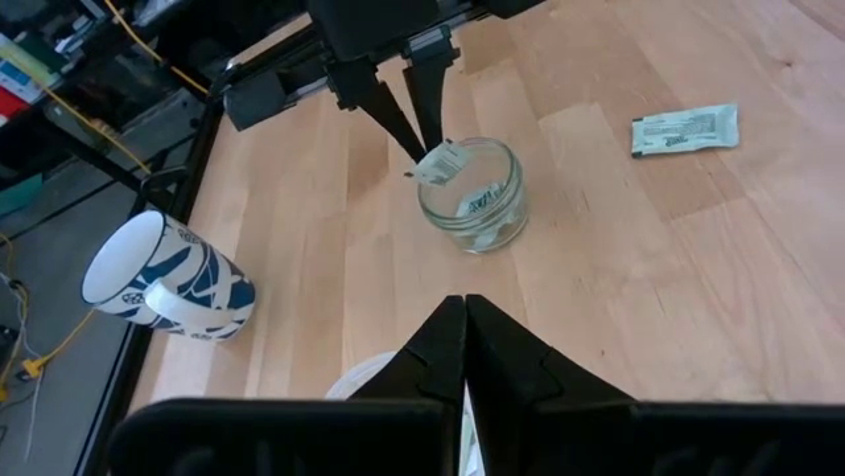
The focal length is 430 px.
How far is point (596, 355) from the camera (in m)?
0.239
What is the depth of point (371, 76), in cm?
23.5
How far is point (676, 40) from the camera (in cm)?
33.3
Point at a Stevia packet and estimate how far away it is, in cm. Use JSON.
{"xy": [442, 161], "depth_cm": 26.9}
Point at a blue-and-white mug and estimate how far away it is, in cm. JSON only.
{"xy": [170, 277], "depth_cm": 31.4}
